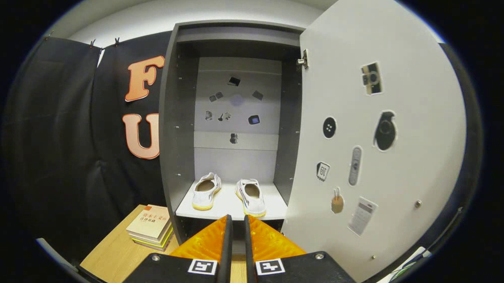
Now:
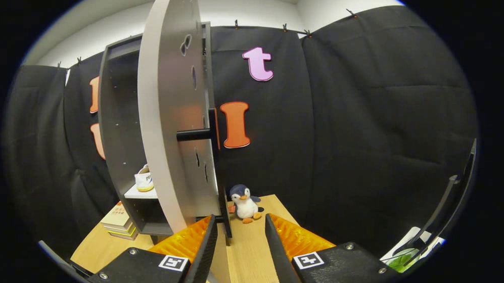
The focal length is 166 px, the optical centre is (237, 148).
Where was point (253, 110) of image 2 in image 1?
hidden
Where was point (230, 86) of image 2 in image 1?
hidden
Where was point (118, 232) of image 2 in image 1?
[146, 241]
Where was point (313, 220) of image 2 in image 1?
hidden
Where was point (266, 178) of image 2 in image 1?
hidden
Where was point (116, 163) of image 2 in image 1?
[170, 173]
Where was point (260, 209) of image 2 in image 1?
hidden
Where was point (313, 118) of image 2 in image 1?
hidden
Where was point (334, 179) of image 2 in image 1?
hidden
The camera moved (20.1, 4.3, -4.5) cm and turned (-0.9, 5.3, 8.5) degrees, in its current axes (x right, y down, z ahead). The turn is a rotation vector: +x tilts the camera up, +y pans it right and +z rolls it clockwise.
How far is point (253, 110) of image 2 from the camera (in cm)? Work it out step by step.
Match in image 1: hidden, so can't triangulate
Estimated depth ≈ 95.1 cm
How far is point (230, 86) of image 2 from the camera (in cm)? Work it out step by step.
Match in image 1: hidden, so can't triangulate
Estimated depth ≈ 90.8 cm
